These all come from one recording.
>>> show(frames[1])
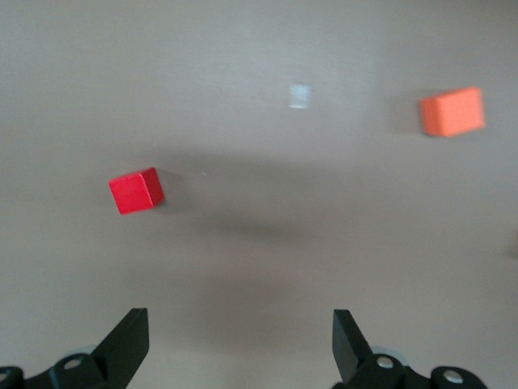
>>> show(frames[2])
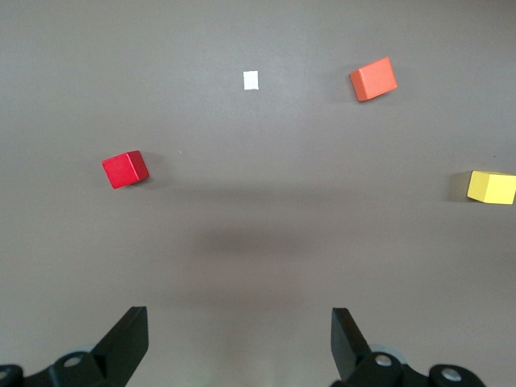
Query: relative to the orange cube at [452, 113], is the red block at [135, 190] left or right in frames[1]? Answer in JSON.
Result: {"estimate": "left"}
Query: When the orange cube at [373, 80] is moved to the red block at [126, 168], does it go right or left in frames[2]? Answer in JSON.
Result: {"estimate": "left"}
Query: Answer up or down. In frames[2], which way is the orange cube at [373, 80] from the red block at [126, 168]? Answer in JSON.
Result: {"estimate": "up"}
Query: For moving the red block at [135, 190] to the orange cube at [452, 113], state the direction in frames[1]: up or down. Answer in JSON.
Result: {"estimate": "up"}
